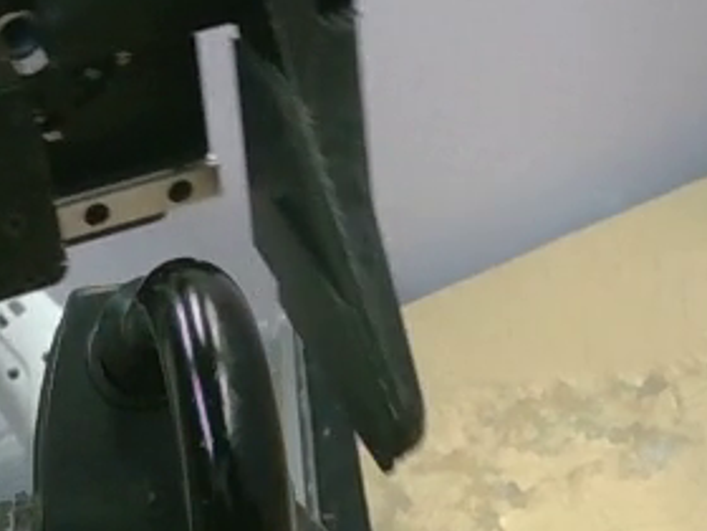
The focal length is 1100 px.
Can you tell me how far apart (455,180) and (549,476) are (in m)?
0.255

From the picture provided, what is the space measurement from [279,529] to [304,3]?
12.2 cm

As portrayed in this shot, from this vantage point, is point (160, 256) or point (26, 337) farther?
point (160, 256)

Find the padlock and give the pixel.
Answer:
(172, 499)

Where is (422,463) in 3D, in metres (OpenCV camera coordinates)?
(0.036, 0.112, 0.634)

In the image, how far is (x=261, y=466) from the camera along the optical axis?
0.097 m

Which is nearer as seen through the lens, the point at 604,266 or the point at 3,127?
the point at 3,127

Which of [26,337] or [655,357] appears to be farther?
[655,357]

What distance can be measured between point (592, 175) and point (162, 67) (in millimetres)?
589

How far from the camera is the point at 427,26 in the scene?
2.382ft

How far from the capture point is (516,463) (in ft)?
1.981

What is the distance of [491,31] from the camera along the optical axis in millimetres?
731

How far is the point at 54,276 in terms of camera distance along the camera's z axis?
23.3cm

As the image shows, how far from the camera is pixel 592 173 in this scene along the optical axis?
0.782 metres

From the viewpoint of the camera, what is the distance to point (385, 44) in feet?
2.392

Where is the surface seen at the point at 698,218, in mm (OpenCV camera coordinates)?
(210, -29, 726)

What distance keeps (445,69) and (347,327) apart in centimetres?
56.8

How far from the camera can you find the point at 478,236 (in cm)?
79.7
